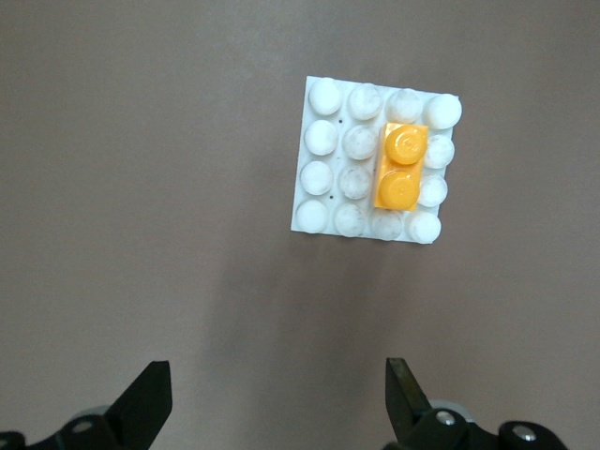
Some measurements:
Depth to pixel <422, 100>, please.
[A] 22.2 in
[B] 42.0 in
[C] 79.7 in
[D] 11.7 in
[D] 11.7 in
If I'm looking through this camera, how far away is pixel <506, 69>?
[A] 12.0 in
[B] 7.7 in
[A] 12.0 in
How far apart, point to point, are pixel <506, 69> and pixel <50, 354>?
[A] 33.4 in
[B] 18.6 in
[B] 18.6 in
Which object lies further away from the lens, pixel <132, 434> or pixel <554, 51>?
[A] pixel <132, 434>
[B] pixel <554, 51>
[B] pixel <554, 51>
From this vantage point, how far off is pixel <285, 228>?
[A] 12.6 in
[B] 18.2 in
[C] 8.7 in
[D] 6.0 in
[A] 12.6 in
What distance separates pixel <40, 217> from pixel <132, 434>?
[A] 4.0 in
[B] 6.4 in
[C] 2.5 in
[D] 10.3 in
[D] 10.3 in
